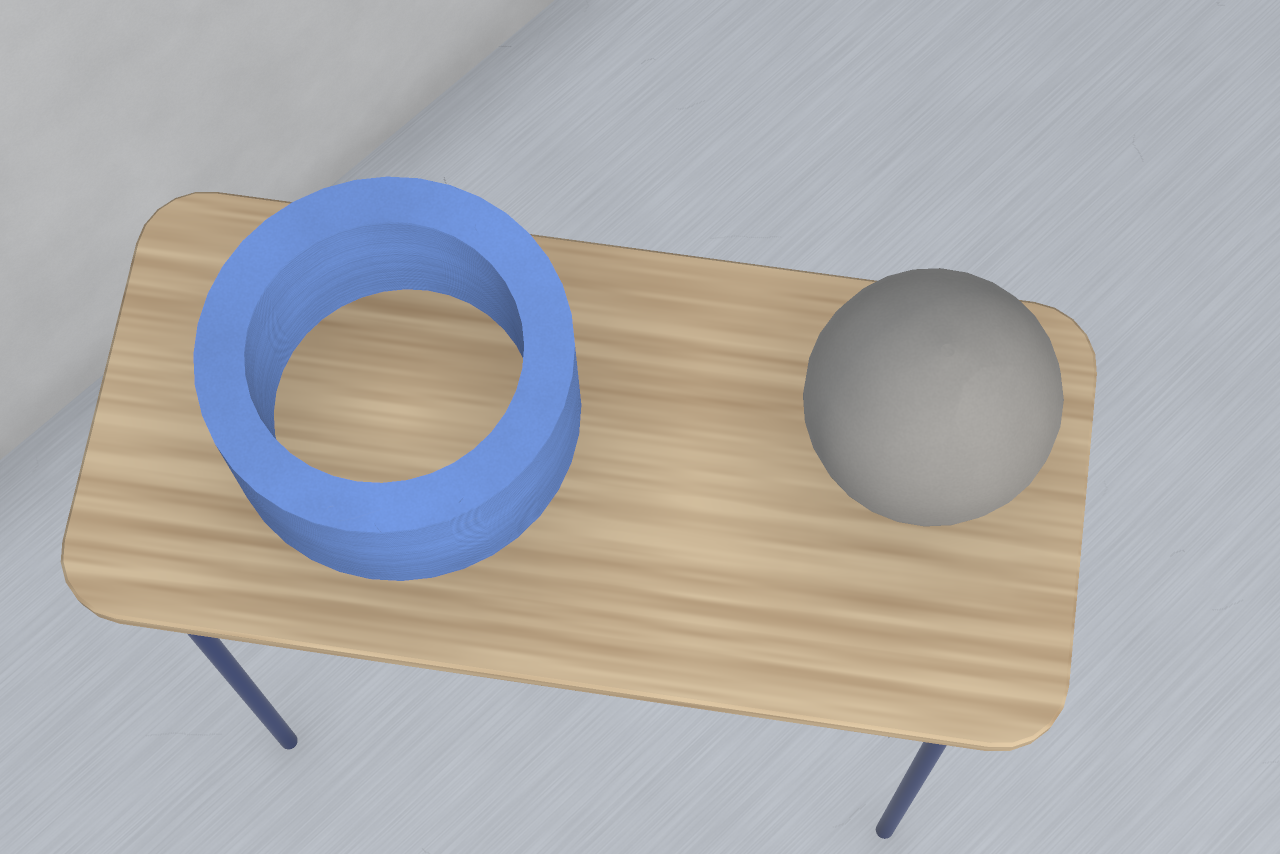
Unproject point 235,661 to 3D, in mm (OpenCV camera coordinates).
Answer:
(-134, 77, 727)

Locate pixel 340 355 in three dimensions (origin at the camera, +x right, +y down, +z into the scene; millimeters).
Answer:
(-88, -21, 648)

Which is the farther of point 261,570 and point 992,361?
point 261,570

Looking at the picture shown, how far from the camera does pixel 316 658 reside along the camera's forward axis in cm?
86.0

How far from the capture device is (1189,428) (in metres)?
0.89

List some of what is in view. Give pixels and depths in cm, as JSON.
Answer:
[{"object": "ball", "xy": [933, 397], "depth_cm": 56.9}]

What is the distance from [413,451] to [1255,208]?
1.441 feet

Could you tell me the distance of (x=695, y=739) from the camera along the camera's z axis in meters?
0.85

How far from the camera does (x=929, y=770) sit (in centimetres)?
70.4

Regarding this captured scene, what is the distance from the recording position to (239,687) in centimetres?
74.7

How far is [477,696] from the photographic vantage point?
85.5 cm

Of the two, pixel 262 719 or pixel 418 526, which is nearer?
pixel 418 526

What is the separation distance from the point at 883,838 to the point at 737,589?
9.70 inches

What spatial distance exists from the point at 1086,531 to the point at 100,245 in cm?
39.7

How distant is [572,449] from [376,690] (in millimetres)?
258

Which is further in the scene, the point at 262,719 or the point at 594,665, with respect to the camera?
the point at 262,719

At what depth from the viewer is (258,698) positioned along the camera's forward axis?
0.77m

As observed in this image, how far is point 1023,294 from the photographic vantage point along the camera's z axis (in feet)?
2.98
